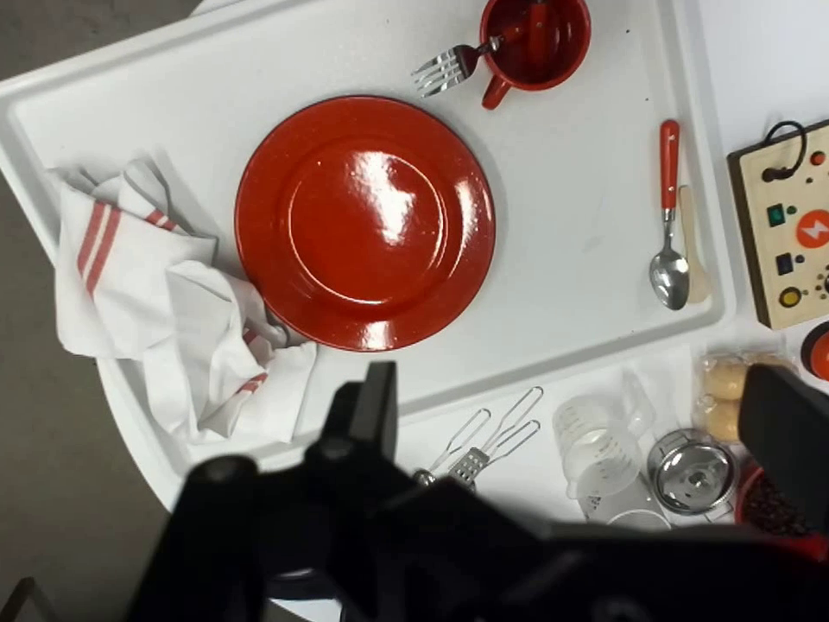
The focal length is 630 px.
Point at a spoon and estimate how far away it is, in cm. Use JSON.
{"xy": [668, 225], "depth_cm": 64.7}
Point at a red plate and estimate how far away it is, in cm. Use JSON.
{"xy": [363, 225], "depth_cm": 63.9}
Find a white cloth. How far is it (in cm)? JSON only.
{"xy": [128, 258], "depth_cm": 60.6}
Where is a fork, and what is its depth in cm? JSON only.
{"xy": [447, 70], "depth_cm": 48.6}
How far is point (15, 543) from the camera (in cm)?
163.2
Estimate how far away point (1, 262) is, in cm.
137.3
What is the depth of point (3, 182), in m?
1.32
